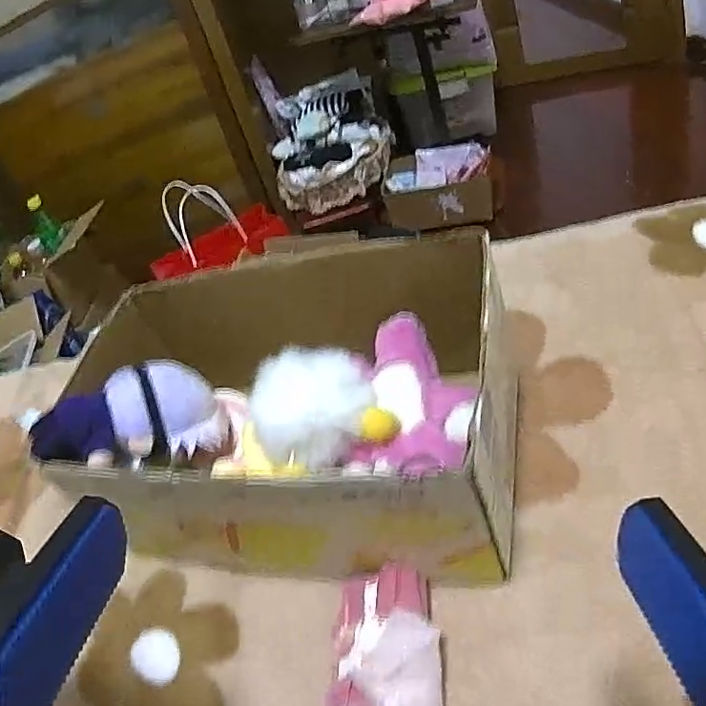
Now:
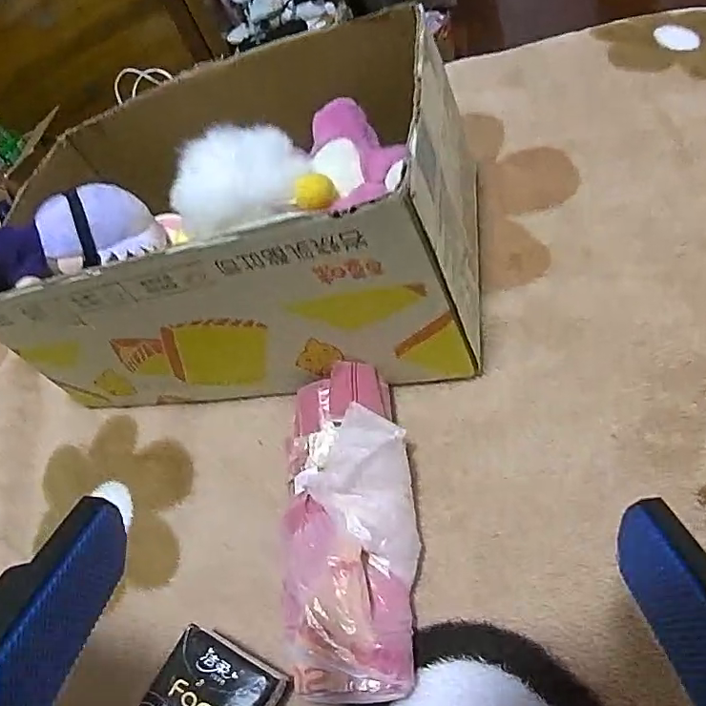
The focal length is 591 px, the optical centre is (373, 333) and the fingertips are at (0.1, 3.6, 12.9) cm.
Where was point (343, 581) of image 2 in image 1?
out of view
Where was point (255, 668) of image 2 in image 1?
out of view
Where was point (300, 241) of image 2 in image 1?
[372, 491]
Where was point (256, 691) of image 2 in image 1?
out of view
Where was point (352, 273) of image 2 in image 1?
[412, 514]
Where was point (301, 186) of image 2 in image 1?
[366, 420]
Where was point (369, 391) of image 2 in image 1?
[411, 592]
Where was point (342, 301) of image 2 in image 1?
[398, 528]
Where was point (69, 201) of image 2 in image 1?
[140, 379]
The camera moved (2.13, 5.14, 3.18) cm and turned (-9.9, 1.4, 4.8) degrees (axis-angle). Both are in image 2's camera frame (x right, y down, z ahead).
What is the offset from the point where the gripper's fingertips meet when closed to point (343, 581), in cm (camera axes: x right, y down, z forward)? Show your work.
Match in image 1: out of view, so can't triangulate
Depth ≈ 19.6 cm
Right of the camera ≈ -1.1 cm
Down from the camera ≈ 8.8 cm
Offset = (right, down, depth) - fingertips = (-1.1, 8.8, 19.6) - (0.1, 3.6, 12.9) = (-1.2, 5.2, 6.7) cm
Is that point where the fingertips would close? no
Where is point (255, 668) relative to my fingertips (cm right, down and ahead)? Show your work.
Match in image 1: out of view, so can't triangulate
Depth ≈ 19.3 cm
Right of the camera ≈ -4.4 cm
Down from the camera ≈ 12.6 cm
Offset = (right, down, depth) - fingertips = (-4.4, 12.6, 19.3) - (0.1, 3.6, 12.9) = (-4.5, 9.0, 6.4) cm
Is that point where the fingertips would close? no
